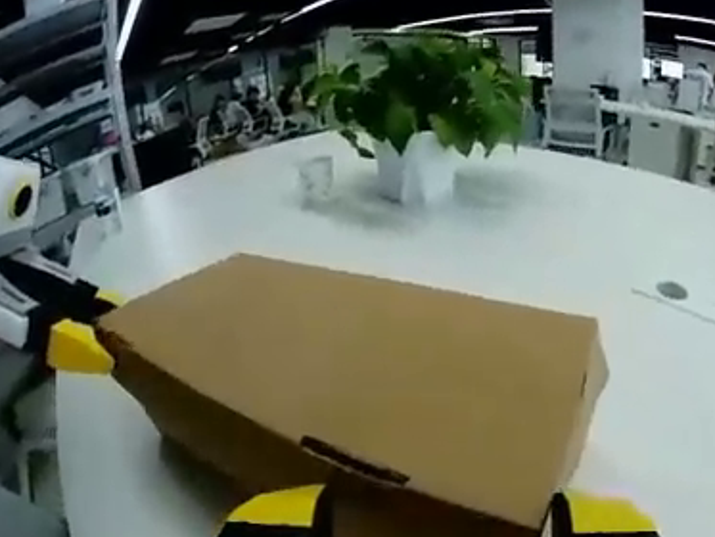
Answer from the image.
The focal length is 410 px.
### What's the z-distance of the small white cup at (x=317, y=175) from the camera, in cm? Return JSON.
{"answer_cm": 74.6}

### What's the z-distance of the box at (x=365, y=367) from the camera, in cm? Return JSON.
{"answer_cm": 16.3}

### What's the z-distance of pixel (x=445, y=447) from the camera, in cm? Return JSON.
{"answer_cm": 11.4}

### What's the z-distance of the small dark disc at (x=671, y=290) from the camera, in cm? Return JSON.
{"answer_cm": 35.2}

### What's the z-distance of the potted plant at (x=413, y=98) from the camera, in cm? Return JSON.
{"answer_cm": 56.9}

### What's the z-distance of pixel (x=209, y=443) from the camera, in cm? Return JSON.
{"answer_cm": 17.6}

